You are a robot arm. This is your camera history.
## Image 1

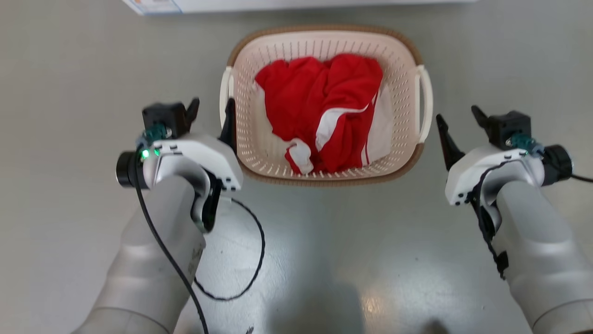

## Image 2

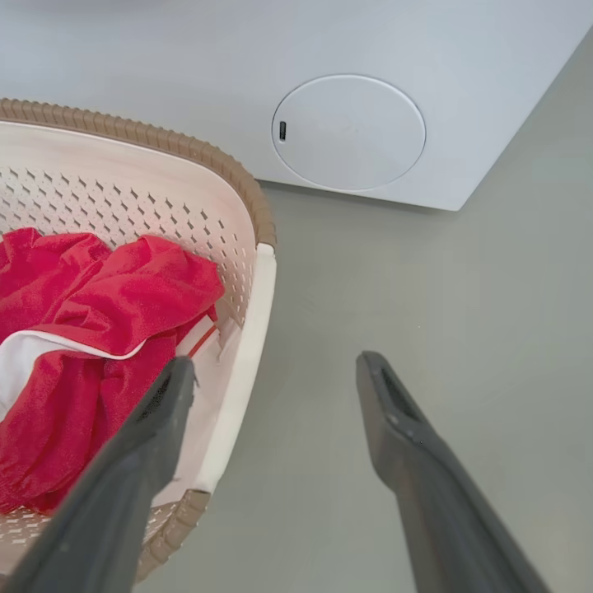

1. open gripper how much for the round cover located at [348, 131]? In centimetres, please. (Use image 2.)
10.5 cm
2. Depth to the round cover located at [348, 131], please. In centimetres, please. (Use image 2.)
28.0 cm
